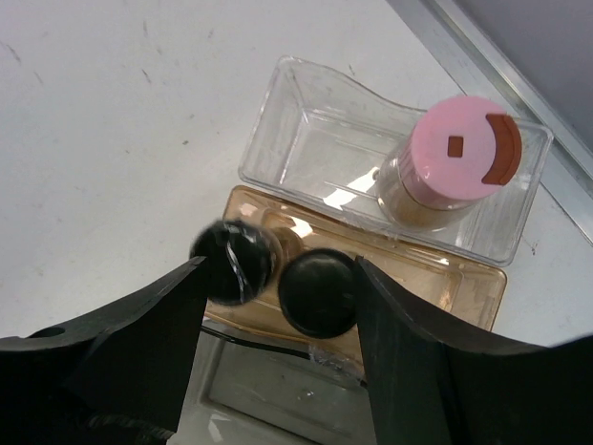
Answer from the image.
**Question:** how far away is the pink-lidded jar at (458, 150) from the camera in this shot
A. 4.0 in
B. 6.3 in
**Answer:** B

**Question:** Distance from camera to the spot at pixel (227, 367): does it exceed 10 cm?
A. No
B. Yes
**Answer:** B

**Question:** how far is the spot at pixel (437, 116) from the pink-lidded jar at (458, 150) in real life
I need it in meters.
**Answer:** 0.018 m

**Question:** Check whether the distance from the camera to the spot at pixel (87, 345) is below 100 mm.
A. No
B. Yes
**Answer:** B

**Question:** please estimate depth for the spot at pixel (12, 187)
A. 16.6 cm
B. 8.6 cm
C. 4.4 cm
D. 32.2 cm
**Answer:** D

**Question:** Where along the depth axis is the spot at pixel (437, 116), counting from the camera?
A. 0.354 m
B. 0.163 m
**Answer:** B

